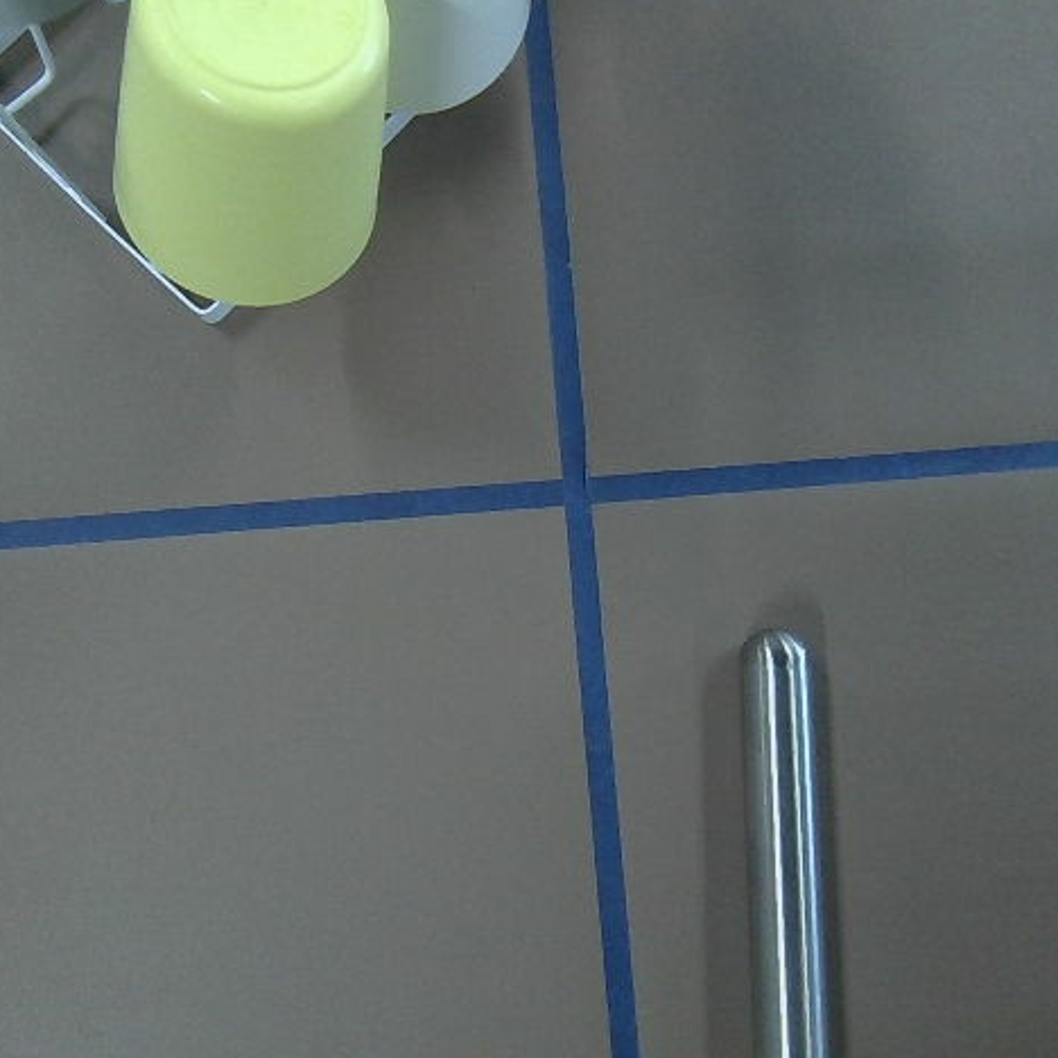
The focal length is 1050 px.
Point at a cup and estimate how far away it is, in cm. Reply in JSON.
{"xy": [256, 73], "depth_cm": 23.0}
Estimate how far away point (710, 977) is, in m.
0.375
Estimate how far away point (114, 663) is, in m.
0.379
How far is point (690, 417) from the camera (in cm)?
38.6
